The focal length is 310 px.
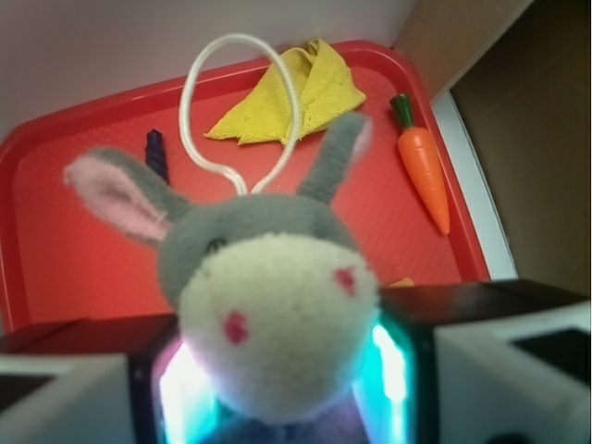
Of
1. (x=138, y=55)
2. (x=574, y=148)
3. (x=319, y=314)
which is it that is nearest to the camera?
(x=319, y=314)

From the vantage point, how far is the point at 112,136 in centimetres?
27.1

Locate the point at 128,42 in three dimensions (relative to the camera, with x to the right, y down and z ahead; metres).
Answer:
(-0.116, -0.140, 0.220)

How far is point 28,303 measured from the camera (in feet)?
0.819

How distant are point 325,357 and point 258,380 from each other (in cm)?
1.4

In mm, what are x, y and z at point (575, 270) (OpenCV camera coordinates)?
(236, 35, 221)

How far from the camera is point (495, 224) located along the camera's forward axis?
27.9 cm

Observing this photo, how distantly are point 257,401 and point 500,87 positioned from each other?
30.3 cm

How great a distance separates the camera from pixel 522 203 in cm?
25.6

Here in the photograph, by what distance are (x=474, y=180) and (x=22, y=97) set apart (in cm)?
41.0

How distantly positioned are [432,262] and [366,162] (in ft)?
0.350

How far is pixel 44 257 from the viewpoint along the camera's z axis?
0.255 m

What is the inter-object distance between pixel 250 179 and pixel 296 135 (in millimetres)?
55

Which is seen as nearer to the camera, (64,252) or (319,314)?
(319,314)

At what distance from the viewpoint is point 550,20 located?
0.176m

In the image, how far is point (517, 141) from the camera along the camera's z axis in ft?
0.795

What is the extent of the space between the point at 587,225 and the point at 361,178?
17.6 centimetres

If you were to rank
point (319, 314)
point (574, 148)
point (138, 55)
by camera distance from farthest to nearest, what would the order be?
point (138, 55), point (574, 148), point (319, 314)

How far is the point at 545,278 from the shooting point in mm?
252

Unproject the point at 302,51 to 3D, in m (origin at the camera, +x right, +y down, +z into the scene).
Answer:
(0.019, -0.150, 0.256)

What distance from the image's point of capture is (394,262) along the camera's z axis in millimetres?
265

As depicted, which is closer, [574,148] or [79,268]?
[574,148]
